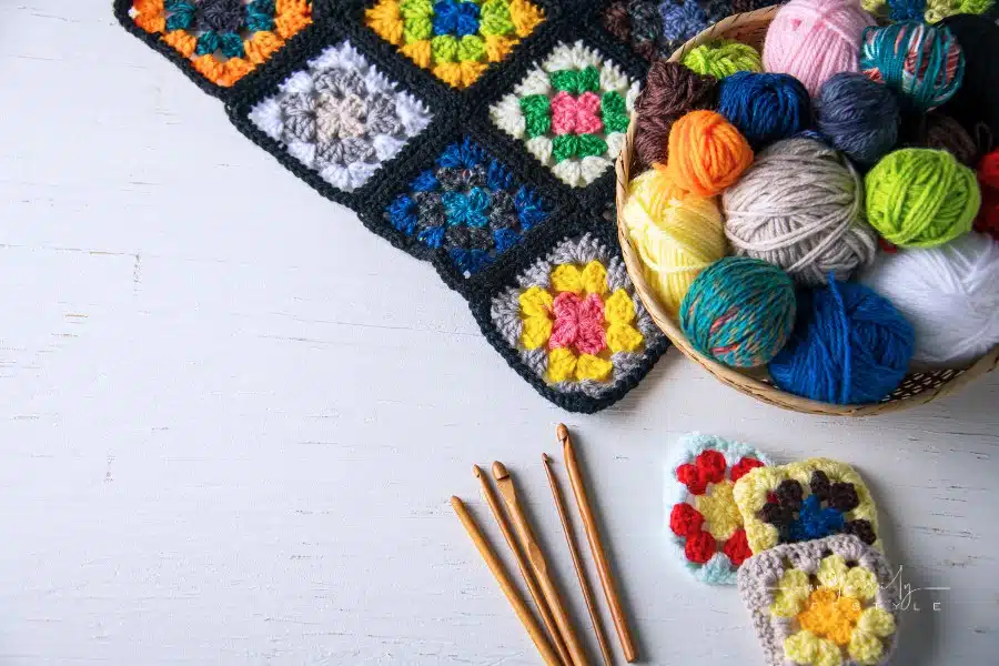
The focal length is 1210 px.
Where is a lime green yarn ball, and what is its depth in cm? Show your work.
Position in the image: (921, 198)
Edge pixels: (867, 194), (980, 201)
Size in the image = √((980 − 867)² + (201 − 194)²) = 113 px
Real size ≈ 6.1 cm
Depth = focal length × real size / size in the image = 1210 × 6.1 / 113 = 65.3 cm
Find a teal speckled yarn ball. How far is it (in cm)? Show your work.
Position in the image: (739, 311)
Edge pixels: (684, 332), (794, 291)
Size in the image = √((794 − 684)² + (332 − 291)²) = 117 px
Real size ≈ 6.3 cm
Depth = focal length × real size / size in the image = 1210 × 6.3 / 117 = 65.2 cm
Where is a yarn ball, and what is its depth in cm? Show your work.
Position in the image: (800, 212)
Edge pixels: (743, 174), (873, 259)
Size in the image = √((873 − 743)² + (259 − 174)²) = 155 px
Real size ≈ 8.6 cm
Depth = focal length × real size / size in the image = 1210 × 8.6 / 155 = 67.1 cm
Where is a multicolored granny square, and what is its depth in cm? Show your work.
Position in the image: (341, 117)
Edge pixels: (252, 108), (425, 125)
Size in the image = √((425 − 252)² + (125 − 108)²) = 174 px
Real size ≈ 11.6 cm
Depth = focal length × real size / size in the image = 1210 × 11.6 / 174 = 80.7 cm
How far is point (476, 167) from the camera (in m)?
0.791
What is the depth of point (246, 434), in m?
0.744
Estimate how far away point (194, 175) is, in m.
0.792
